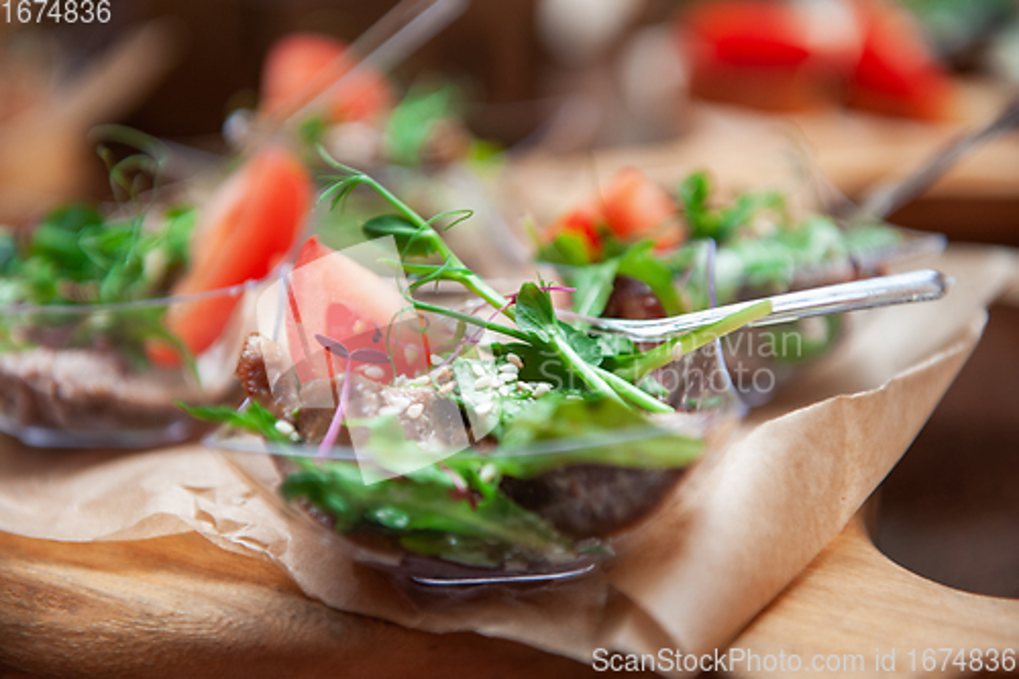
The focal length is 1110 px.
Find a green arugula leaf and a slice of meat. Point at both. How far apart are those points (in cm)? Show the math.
Green arugula leaf: at (426, 510), depth ≈ 16.3 cm
Slice of meat: at (592, 496), depth ≈ 16.8 cm
Difference across the image ≈ 2.5 cm
Depth difference = 16.8 - 16.3 = 0.5 cm
Total distance = sqrt(difference across the image^2 + depth difference^2) = sqrt(2.5^2 + 0.5^2) = 2.5 cm
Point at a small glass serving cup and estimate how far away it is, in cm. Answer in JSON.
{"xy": [518, 469], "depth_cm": 16.1}
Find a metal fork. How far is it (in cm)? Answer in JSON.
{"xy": [787, 306], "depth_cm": 18.5}
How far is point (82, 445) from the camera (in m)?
0.246
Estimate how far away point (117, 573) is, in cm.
20.2
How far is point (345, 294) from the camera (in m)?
0.186
